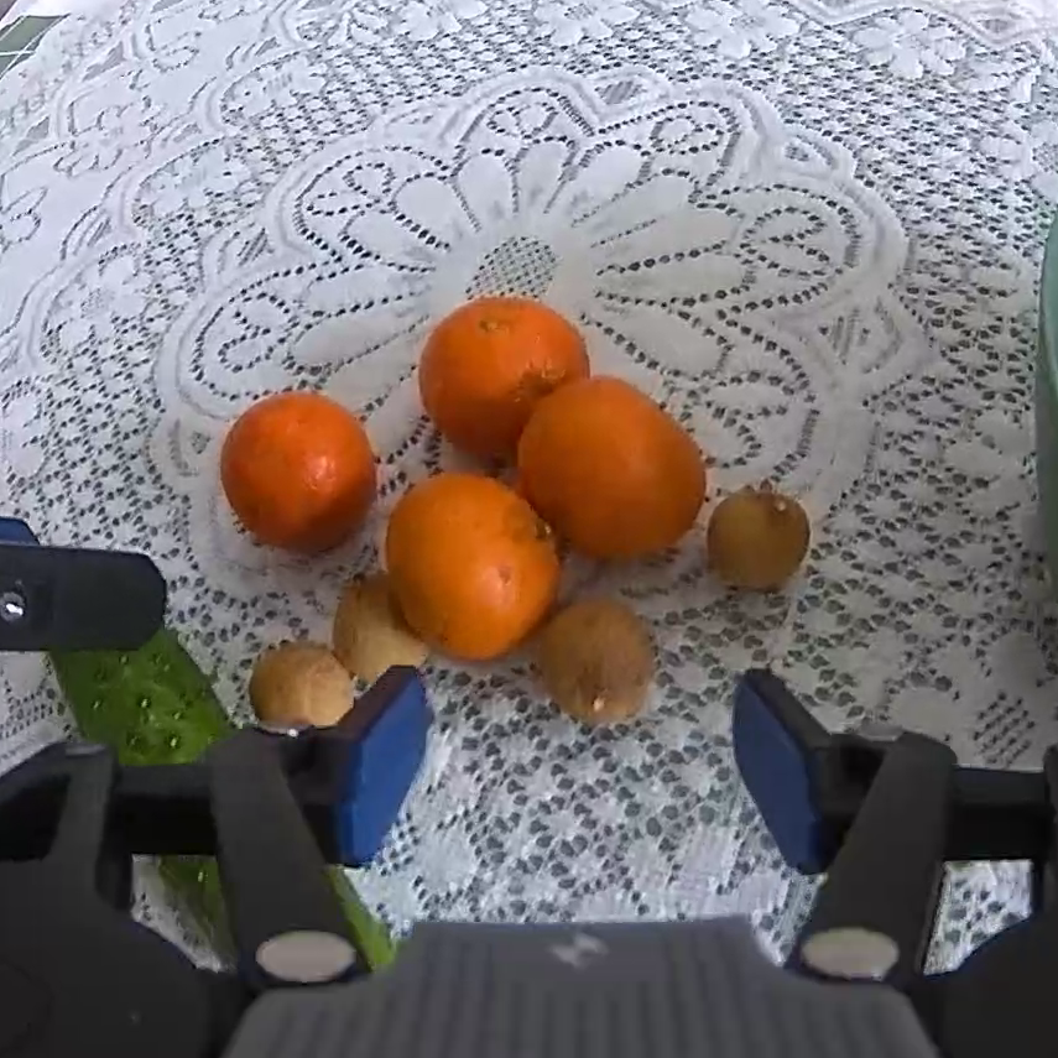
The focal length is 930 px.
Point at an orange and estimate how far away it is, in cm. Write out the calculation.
Pixel: (295, 453)
Opposite edges: (298, 391), (298, 551)
Apparent size = 551 - 391 = 160 px
Real size: about 4.4 cm
Distance from the camera = focal length * real size / apparent size = 930 * 4.4 / 160 = 25.6 cm
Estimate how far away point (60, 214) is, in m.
0.387
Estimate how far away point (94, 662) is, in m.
0.211
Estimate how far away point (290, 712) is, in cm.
21.6
